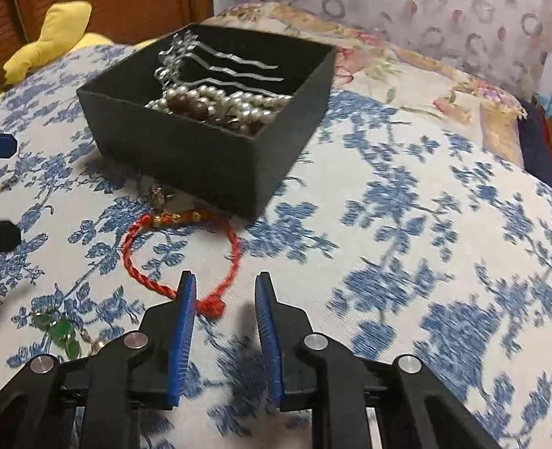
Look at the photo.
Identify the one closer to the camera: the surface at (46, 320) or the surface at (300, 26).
The surface at (46, 320).
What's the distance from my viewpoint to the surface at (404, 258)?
15.9cm.
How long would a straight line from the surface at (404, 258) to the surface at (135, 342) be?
13.8cm.
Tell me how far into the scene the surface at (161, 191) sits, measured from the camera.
17.0cm.
